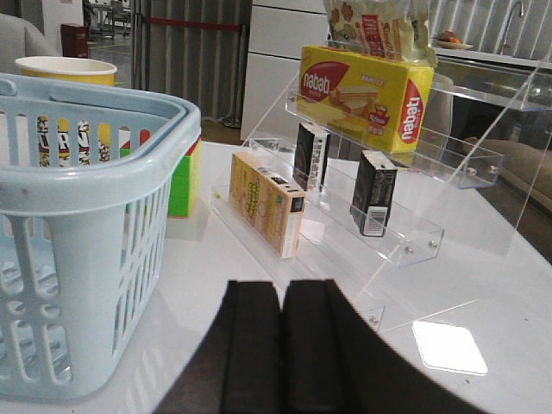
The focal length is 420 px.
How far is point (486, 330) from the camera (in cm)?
43.5
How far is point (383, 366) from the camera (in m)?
0.078
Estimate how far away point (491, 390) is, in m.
0.362
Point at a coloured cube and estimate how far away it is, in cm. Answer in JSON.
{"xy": [183, 176], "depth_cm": 54.8}
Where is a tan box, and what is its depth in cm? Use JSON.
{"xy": [266, 203], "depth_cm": 51.3}
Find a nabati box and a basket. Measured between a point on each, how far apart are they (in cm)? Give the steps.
Nabati box: at (366, 95), depth ≈ 47.5 cm
Basket: at (77, 197), depth ≈ 20.3 cm
Gap in the image plane ≈ 22.7 cm
Depth gap = 47.5 - 20.3 = 27.2 cm
Straight-line distance = sqrt(gap in the image plane^2 + depth gap^2) = sqrt(22.7^2 + 27.2^2) = 35.4 cm
